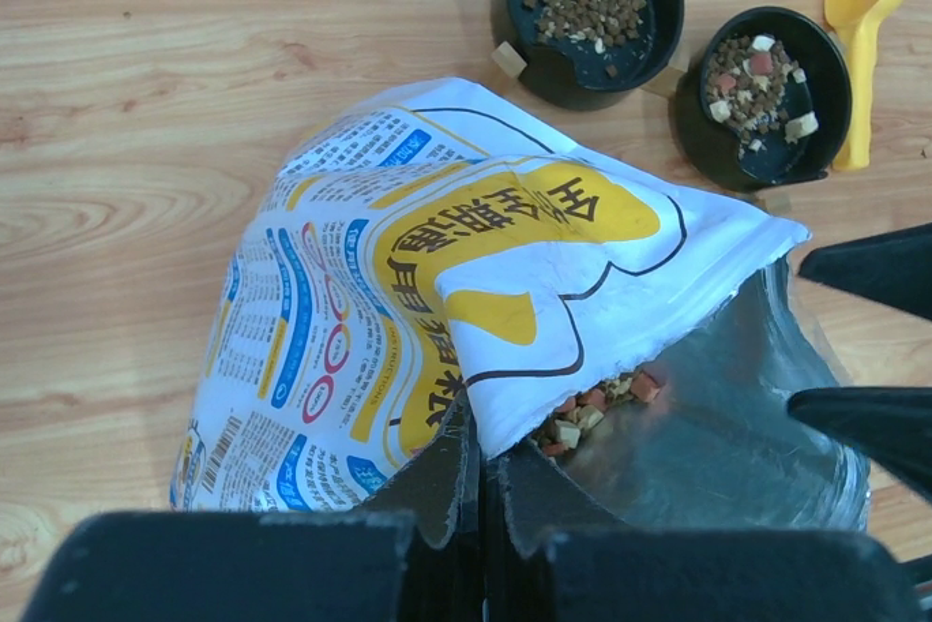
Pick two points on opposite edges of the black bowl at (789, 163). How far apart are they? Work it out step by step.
True span ≈ 13.3 cm
Edges: (675, 114), (848, 82)
Apparent span = √((848 − 675)² + (114 − 82)²) = 176 px
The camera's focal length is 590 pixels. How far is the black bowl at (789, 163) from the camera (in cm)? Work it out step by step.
Distance from the camera = focal length × true span ÷ apparent span = 590 × 13.3 ÷ 176 = 44.6 cm
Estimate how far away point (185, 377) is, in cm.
38.4
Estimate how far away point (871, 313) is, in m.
0.501
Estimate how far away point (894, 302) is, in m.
0.224
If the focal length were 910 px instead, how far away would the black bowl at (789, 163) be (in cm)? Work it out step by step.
Distance from the camera = focal length × true span ÷ apparent span = 910 × 13.3 ÷ 176 = 68.8 cm
